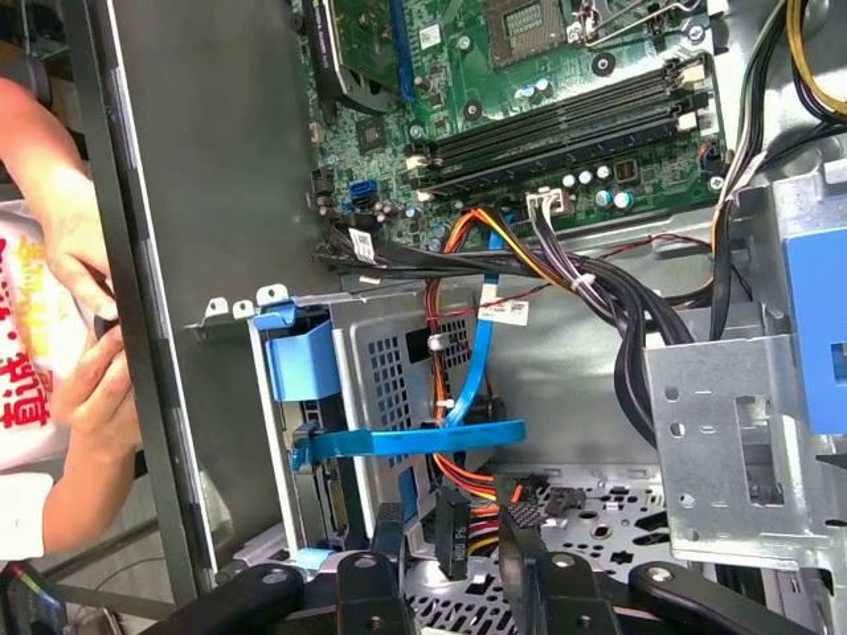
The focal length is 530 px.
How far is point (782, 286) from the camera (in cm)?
13.1
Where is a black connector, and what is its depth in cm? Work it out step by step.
Position in the image: (454, 508)
Endpoints: (449, 578), (454, 490)
Size in pixels = sqrt((454 - 449)^2 + (578 - 490)^2) = 88 px
Physical size ≈ 2.6 cm
Distance = focal length * physical size / size in pixels = 530 * 2.6 / 88 = 15.7 cm
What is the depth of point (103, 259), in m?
0.438
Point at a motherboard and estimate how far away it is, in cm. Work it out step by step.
Position in the image: (451, 106)
Endpoints: (310, 125), (719, 125)
Size in pixels = 719 - 310 = 409 px
Physical size ≈ 24.8 cm
Distance = focal length * physical size / size in pixels = 530 * 24.8 / 409 = 32.1 cm
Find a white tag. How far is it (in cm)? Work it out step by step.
Position in the image: (512, 311)
Endpoints: (481, 300), (528, 309)
Size in pixels = sqrt((528 - 481)^2 + (309 - 300)^2) = 48 px
Physical size ≈ 2.4 cm
Distance = focal length * physical size / size in pixels = 530 * 2.4 / 48 = 26.5 cm
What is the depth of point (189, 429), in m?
0.235
